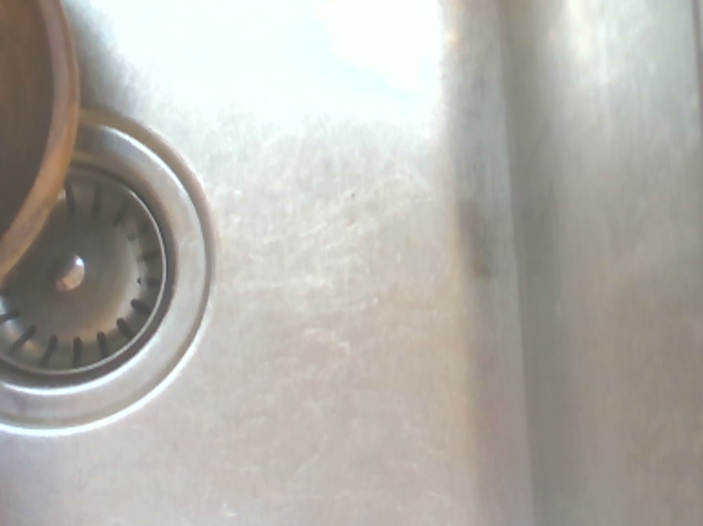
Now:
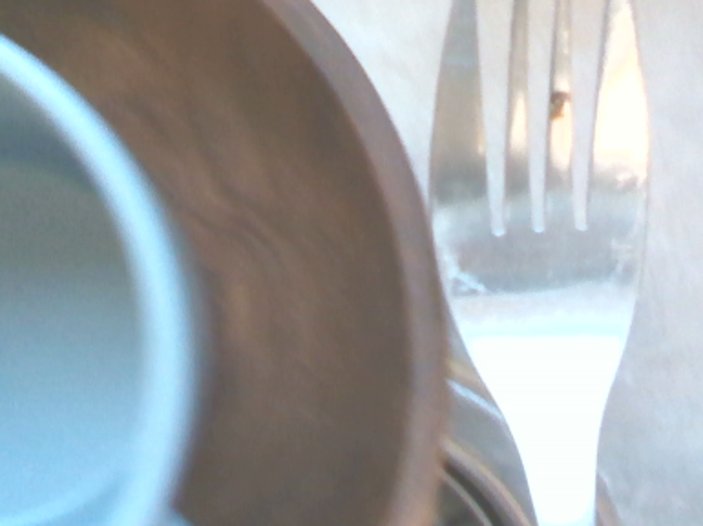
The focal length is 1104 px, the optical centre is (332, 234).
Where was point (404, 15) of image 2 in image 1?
out of view
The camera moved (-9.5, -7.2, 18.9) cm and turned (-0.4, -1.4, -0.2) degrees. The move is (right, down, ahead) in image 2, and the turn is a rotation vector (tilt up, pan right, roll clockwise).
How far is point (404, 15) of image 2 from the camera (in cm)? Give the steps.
In image 1: out of view, so can't triangulate
Estimated depth ≈ 22.8 cm
